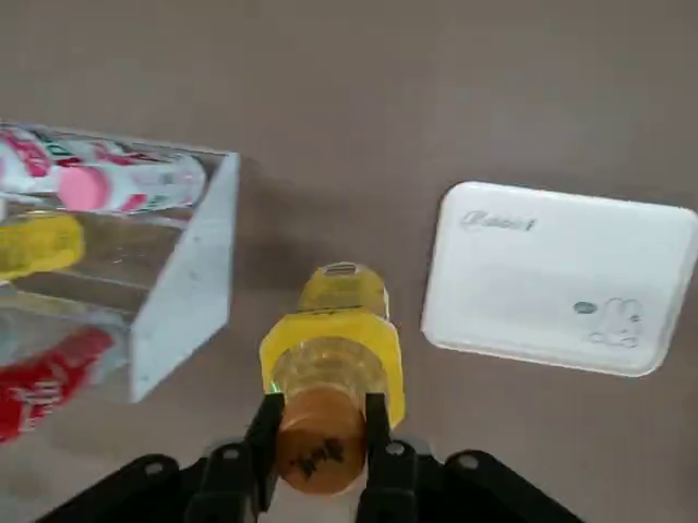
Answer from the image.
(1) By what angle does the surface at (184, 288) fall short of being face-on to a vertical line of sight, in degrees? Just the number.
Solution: 90
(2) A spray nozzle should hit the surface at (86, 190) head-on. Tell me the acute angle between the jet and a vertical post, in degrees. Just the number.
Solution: 6
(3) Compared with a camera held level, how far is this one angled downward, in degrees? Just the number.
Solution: 75
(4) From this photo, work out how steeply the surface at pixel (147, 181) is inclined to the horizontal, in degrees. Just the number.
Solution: 88
